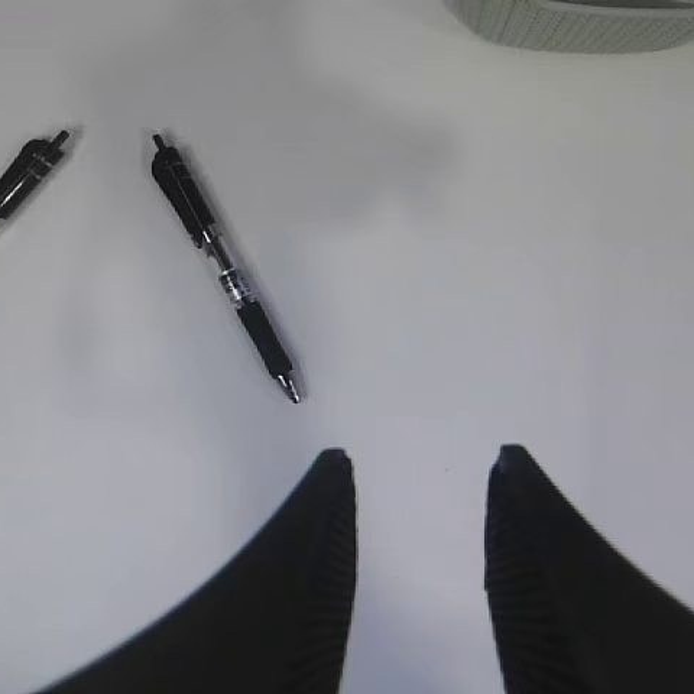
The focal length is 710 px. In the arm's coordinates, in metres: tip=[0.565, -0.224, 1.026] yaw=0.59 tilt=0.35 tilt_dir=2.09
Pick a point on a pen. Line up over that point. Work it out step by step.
Pen: pixel (169, 169)
Spot straight below the gripper: (396, 334)
Offset right in the image ≈ -0.109 m
Offset up in the image ≈ 0.079 m
Image right, in the arm's axes = (cos(yaw), sin(yaw)) = (cos(0.59), sin(0.59)) = (0.831, 0.556)
Image up, in the arm's axes = (-sin(yaw), cos(yaw)) = (-0.556, 0.831)
Move = offset right * image right + offset up * image up = -0.109 * (0.831, 0.556) + 0.079 * (-0.556, 0.831) = (-0.135, 0.005) m
Goal = tip + move = (0.565, -0.224) + (-0.135, 0.005) = (0.430, -0.219) m
Distance to move = sqrt((-0.135)^2 + 0.005^2) = 0.135 m
Lined up before moving (within 0.02 m)? 0.135 >= 0.02, so no
